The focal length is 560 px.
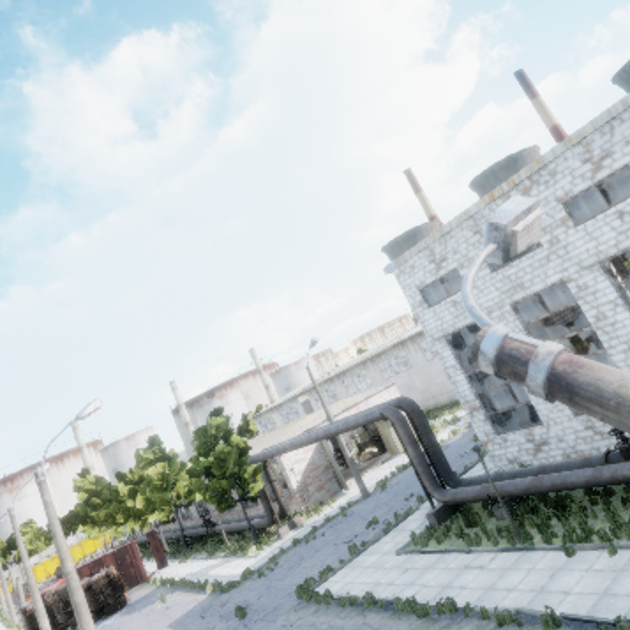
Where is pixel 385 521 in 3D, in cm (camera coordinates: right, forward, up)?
(361, 3080, -1018)

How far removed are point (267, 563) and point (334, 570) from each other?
894 centimetres

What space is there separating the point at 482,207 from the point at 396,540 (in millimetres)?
15205

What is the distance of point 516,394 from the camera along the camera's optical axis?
99.7 feet

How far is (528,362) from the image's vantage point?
2847mm

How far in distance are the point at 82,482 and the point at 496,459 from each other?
70.7m

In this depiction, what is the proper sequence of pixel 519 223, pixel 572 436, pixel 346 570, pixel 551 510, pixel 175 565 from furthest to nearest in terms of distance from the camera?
pixel 175 565, pixel 346 570, pixel 572 436, pixel 551 510, pixel 519 223

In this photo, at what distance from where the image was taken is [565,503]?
20649 millimetres

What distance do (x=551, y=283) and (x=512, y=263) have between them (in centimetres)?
181

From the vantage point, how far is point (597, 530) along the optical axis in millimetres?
17042

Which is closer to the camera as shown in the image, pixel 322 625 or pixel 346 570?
pixel 322 625

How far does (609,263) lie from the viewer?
38.3 metres

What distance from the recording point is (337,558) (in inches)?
1076

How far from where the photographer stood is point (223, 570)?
3847cm

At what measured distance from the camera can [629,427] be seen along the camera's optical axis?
2.53 metres

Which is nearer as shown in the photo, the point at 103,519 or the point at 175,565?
the point at 175,565

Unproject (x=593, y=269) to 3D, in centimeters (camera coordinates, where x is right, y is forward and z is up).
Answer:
(1045, 2105, 184)

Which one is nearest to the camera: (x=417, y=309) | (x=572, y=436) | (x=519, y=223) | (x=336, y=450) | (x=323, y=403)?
(x=519, y=223)

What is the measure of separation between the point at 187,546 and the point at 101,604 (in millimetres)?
8806

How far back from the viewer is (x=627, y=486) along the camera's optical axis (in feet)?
63.9

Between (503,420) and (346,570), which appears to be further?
(503,420)

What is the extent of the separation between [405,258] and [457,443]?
1743 cm

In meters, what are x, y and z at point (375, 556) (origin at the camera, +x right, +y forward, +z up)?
(2.60, 26.32, -10.12)
